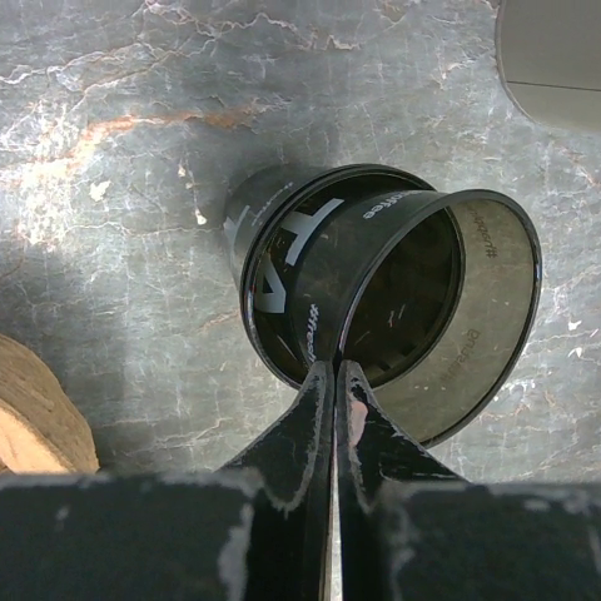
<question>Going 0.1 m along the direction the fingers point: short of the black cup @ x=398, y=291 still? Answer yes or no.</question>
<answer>No.</answer>
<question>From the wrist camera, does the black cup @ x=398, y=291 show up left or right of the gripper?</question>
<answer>For the black cup @ x=398, y=291, it's right.</answer>
